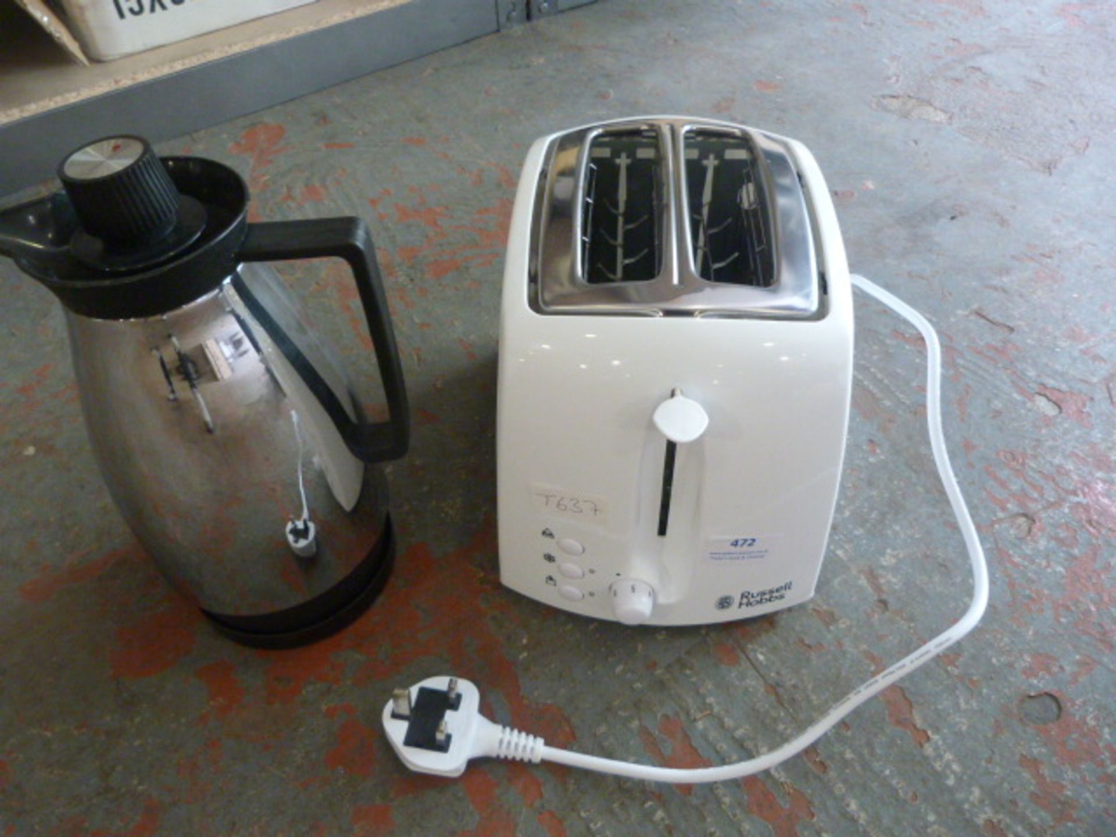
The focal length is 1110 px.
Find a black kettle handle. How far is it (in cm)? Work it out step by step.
Position in the image: (375, 316)
Endpoints: (294, 222), (393, 457)
Apparent span = sqrt((393 - 294)**2 + (457 - 222)**2) = 255 px
Physical span ~ 11.9 cm
Distance = focal length * physical span / apparent span = 1110 * 11.9 / 255 = 51.8 cm
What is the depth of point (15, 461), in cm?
73.9
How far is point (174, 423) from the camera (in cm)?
51.3
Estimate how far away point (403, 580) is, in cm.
66.9
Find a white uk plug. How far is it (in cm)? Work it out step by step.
Position in the image: (450, 729)
Endpoints: (384, 712), (542, 753)
Apparent span = sqrt((542 - 384)**2 + (753 - 712)**2) = 163 px
Physical span ~ 8.5 cm
Distance = focal length * physical span / apparent span = 1110 * 8.5 / 163 = 57.9 cm
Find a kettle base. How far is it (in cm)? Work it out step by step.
Position in the image: (318, 606)
Endpoints: (238, 641), (394, 557)
Apparent span = sqrt((394 - 238)**2 + (641 - 557)**2) = 177 px
Physical span ~ 10.0 cm
Distance = focal length * physical span / apparent span = 1110 * 10.0 / 177 = 62.7 cm
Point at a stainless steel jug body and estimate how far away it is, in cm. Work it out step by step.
Position in the image: (224, 449)
Endpoints: (140, 318), (321, 593)
Apparent span = sqrt((321 - 140)**2 + (593 - 318)**2) = 329 px
Physical span ~ 15.8 cm
Distance = focal length * physical span / apparent span = 1110 * 15.8 / 329 = 53.3 cm
